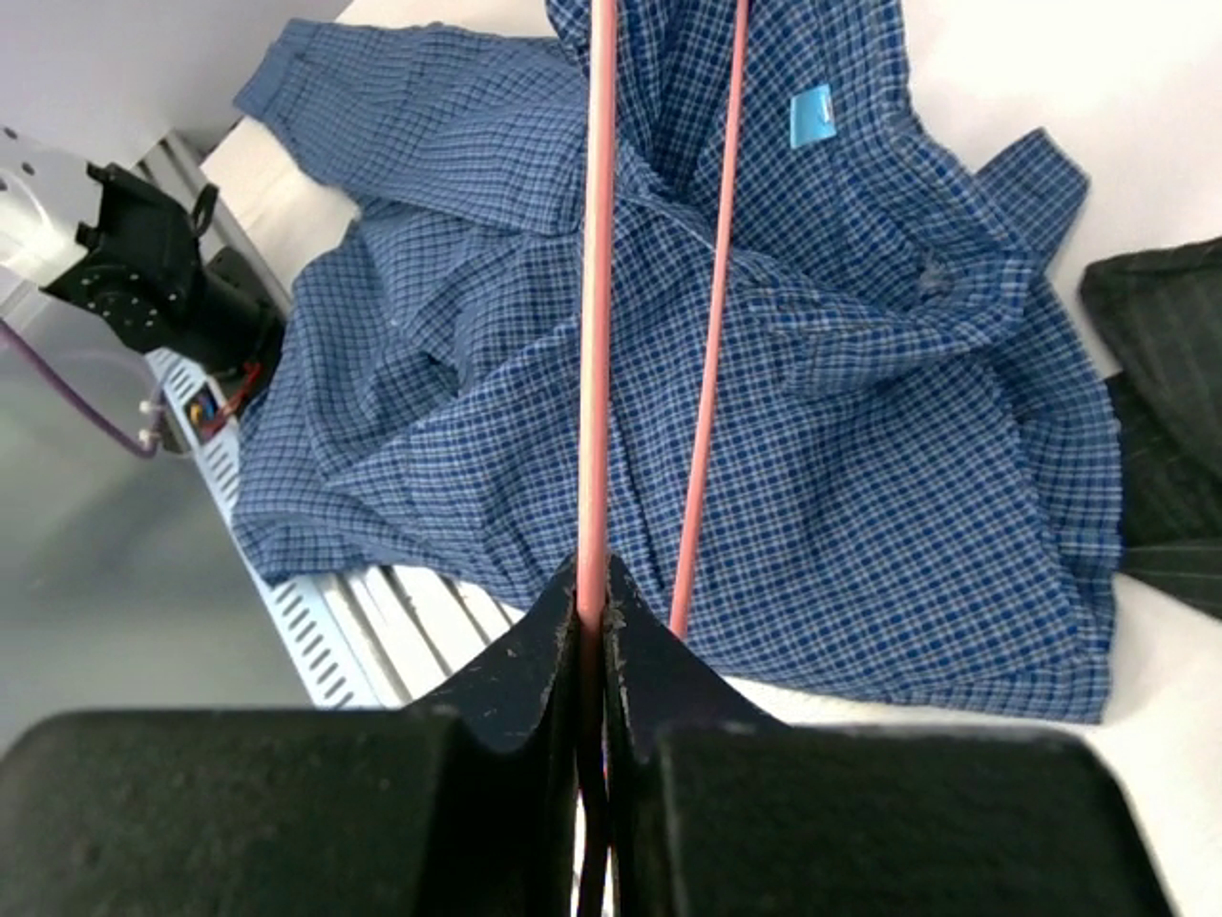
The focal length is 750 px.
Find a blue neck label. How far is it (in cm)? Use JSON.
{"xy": [812, 115], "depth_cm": 31.2}
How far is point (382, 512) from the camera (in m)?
0.37
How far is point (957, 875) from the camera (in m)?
0.03
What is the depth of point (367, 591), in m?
0.46
